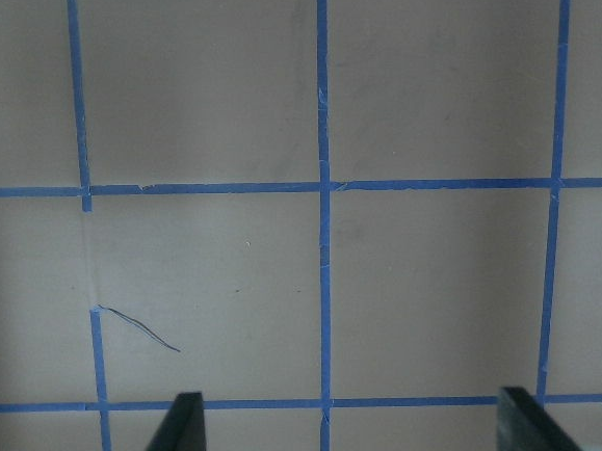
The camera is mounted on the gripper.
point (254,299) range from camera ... 518 millimetres
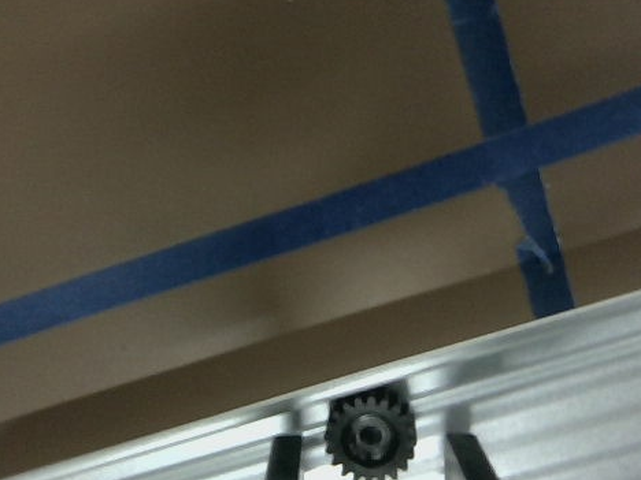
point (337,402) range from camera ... 149 millimetres
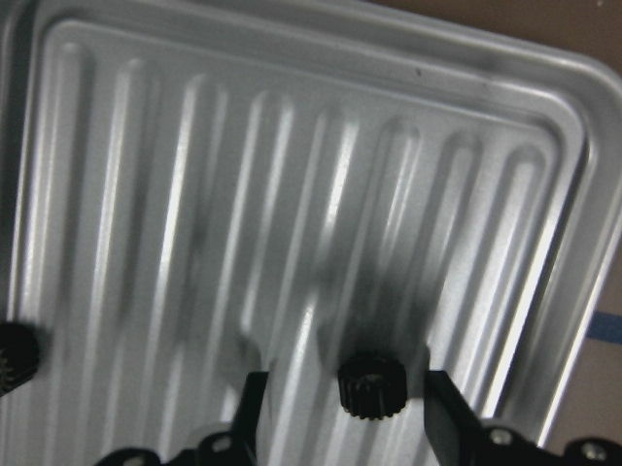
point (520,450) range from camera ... 105 millimetres
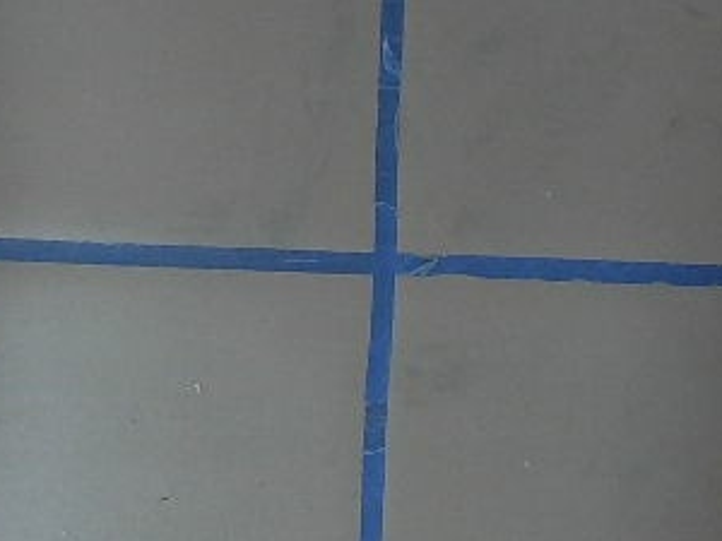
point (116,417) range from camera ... 495 millimetres
